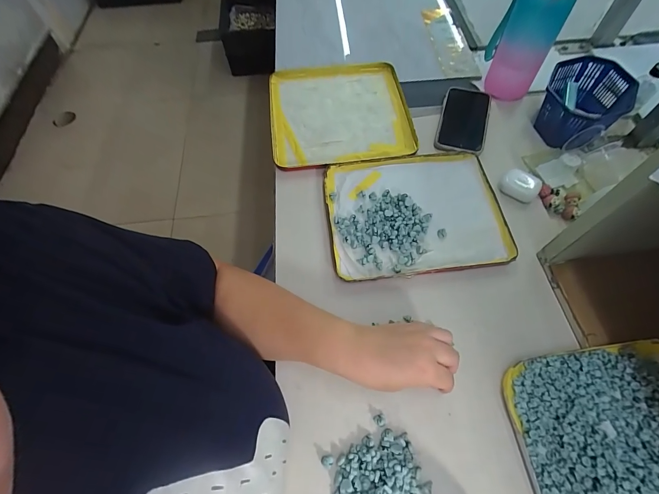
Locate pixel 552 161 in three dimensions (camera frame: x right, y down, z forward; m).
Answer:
(0.357, -0.137, 0.528)

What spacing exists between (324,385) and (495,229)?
0.31m

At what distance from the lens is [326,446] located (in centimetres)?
35.2

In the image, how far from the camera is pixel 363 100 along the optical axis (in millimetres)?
612

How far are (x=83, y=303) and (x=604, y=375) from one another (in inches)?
19.34

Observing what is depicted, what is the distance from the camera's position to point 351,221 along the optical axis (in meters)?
0.48

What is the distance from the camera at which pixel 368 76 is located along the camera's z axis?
659 millimetres

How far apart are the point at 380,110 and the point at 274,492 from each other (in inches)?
22.86

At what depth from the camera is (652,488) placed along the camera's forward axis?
30.6 centimetres

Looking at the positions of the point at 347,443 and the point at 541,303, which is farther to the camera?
the point at 541,303

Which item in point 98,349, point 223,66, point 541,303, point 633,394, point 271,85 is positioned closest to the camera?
point 98,349

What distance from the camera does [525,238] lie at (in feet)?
1.51

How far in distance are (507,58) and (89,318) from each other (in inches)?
28.21

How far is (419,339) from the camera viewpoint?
33.4 cm

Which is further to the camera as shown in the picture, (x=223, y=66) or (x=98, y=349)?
(x=223, y=66)

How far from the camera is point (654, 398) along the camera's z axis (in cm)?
34.2

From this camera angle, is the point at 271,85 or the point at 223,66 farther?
the point at 223,66

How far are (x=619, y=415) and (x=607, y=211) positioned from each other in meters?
0.21

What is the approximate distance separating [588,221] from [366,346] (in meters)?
0.28

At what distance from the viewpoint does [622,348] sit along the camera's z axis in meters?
0.37

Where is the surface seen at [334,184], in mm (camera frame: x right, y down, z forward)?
(7, -98, 514)

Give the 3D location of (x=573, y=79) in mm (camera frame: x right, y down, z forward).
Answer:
(431, -296, 581)

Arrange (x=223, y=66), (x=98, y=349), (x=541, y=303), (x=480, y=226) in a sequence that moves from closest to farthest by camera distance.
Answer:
1. (x=98, y=349)
2. (x=541, y=303)
3. (x=480, y=226)
4. (x=223, y=66)
